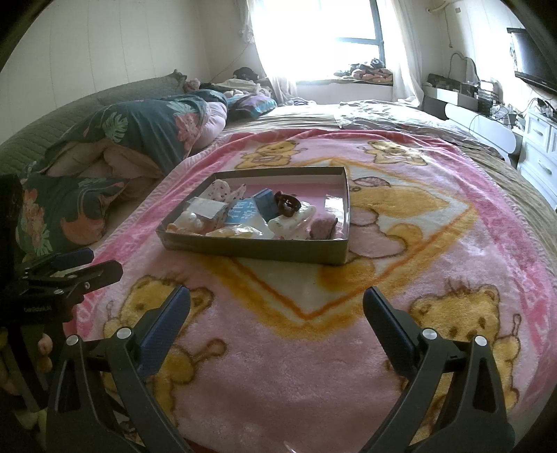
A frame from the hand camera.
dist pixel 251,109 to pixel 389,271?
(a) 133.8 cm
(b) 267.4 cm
(a)
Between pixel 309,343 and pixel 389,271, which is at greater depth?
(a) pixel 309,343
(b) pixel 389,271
(b)
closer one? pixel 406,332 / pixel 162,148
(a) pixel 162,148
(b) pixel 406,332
(b)
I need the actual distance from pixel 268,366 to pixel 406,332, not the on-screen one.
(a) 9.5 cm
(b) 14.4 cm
(b)
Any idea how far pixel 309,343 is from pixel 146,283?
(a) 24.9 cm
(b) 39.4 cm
(a)
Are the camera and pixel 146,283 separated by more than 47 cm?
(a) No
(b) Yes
(a)
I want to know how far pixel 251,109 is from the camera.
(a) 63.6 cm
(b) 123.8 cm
(b)
